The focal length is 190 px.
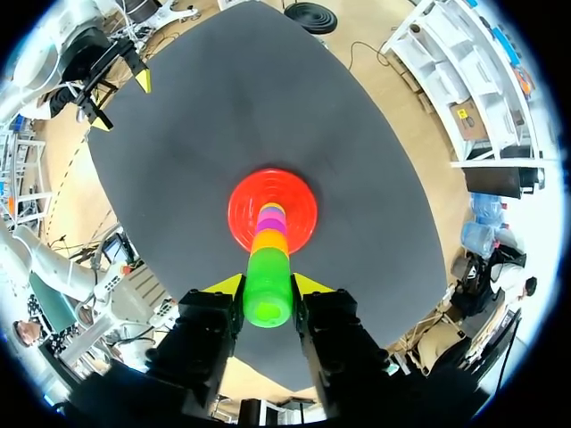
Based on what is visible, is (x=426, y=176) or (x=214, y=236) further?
(x=426, y=176)

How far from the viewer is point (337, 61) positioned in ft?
1.053

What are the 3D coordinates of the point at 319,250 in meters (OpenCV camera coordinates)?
(0.093, 0.087, 0.378)

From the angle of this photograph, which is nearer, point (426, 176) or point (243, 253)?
point (243, 253)

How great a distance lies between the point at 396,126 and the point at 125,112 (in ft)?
4.872

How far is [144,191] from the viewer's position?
36.6 centimetres

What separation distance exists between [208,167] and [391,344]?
751 mm

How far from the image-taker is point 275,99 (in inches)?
13.37

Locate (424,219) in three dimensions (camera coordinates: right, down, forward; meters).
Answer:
(0.376, 0.029, 0.365)

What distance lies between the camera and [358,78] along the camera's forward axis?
1004 millimetres

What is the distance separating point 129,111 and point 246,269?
1.661 feet

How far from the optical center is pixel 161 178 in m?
0.362

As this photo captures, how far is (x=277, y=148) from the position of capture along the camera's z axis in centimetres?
35.4

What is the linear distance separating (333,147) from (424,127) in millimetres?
1338

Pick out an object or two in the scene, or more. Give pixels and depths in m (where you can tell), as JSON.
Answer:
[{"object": "tabletop", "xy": [223, 107], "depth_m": 0.342}, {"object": "green cylinder", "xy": [268, 285]}, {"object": "orange cylinder", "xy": [270, 242]}]

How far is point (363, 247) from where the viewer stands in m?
0.376

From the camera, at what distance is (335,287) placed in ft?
1.272
